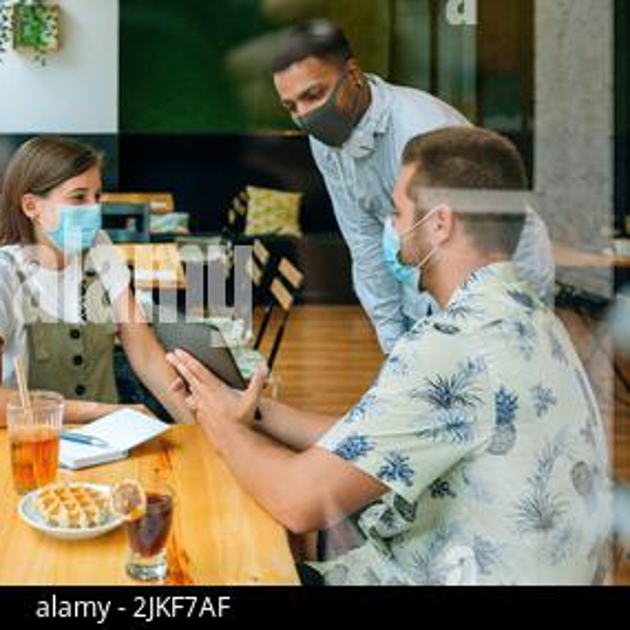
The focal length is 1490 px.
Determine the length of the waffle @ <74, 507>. 0.1m.
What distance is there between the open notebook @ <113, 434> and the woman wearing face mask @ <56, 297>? 0.5m.
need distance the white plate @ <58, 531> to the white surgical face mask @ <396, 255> 0.7m.
